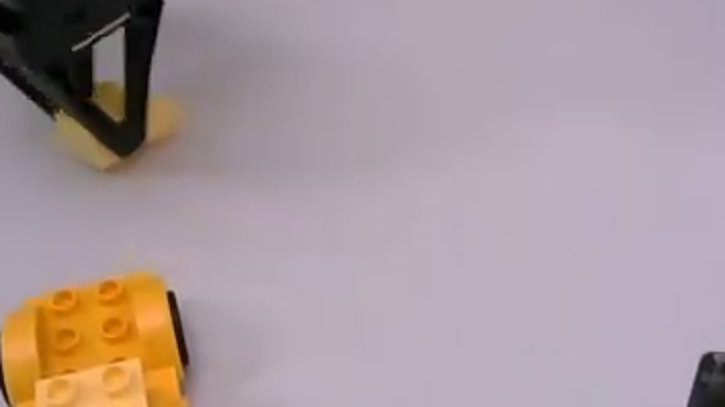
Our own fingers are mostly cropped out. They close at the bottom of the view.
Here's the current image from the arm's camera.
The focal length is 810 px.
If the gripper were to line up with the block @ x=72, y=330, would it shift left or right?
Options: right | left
left
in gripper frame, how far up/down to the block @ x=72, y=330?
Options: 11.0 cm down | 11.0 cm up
11.0 cm down
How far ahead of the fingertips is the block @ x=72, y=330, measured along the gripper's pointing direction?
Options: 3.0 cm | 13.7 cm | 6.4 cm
13.7 cm
